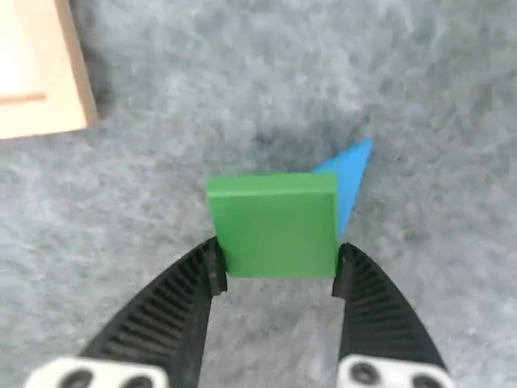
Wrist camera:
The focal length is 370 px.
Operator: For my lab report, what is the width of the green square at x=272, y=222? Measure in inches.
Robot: 1.4in.
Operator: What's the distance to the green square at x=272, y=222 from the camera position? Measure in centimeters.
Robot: 10.9cm.
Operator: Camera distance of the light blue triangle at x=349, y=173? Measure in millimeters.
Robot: 121mm.
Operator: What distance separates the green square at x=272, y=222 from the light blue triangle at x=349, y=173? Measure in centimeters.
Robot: 3.2cm.
